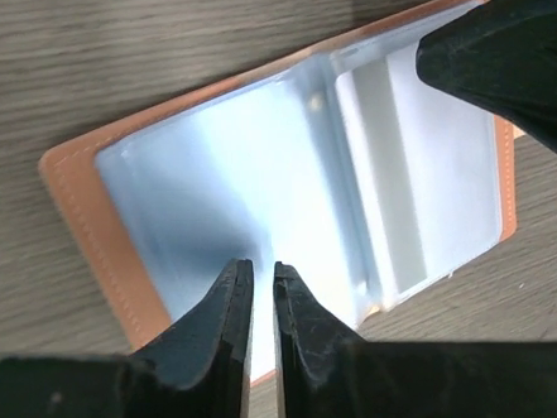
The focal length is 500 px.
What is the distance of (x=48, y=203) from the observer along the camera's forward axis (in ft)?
0.436

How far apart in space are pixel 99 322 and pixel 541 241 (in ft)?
0.643

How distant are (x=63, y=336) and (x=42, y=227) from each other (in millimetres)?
35

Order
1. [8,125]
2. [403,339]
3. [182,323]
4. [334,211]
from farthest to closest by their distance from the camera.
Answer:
[403,339] > [334,211] > [8,125] > [182,323]

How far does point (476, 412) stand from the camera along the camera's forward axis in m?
0.032

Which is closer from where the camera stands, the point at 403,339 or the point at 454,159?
the point at 454,159

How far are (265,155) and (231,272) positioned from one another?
0.120ft

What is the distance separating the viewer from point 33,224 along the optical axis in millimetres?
133

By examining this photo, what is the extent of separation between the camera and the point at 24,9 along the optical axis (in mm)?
117

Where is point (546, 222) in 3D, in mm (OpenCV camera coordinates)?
(123, 6, 228)

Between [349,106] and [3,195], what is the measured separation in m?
0.100

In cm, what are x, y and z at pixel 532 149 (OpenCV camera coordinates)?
(10.7, -2.5, 20.9)

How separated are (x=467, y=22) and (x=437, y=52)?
0.011m

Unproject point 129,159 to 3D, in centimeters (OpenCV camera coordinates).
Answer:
(-3.9, -1.3, 13.1)

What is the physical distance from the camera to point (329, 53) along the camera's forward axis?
14.7 cm

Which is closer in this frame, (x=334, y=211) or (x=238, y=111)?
(x=238, y=111)

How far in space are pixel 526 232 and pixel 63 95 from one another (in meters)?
0.198

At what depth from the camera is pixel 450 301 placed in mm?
216

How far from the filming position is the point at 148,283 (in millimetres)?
145

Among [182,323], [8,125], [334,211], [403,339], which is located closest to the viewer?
[182,323]

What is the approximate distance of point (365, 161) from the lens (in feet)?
0.528

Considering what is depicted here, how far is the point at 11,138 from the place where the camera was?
0.408ft
